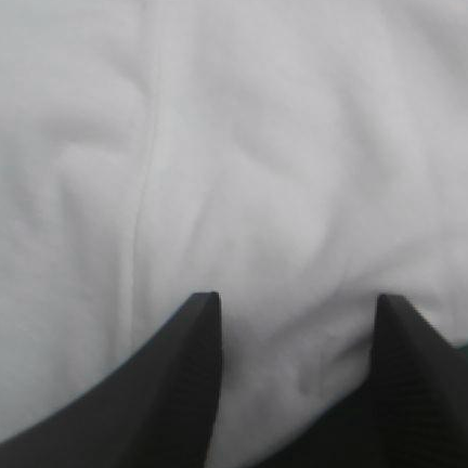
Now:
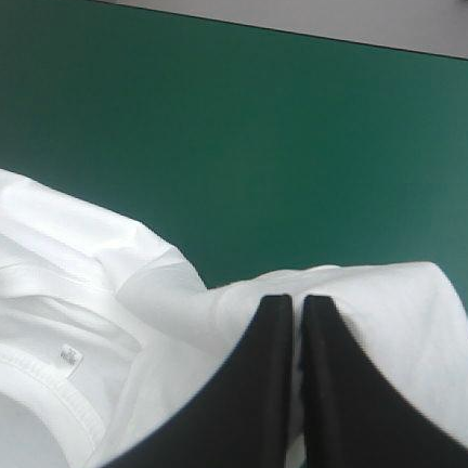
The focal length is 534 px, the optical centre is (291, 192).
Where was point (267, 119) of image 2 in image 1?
out of view
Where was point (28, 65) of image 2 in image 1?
out of view
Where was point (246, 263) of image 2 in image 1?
out of view
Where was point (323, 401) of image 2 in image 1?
on the gripper
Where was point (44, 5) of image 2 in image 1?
out of view
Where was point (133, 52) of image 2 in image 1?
out of view
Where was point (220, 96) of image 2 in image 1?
out of view
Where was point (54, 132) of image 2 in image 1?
out of view
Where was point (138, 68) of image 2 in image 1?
out of view
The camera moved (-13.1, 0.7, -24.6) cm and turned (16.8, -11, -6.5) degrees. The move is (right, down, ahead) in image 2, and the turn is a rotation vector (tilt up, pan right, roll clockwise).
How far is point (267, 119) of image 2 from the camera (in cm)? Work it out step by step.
Match in image 1: out of view, so can't triangulate
Depth ≈ 49.3 cm
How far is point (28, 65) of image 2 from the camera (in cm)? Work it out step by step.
Match in image 1: out of view, so can't triangulate
Depth ≈ 64.1 cm
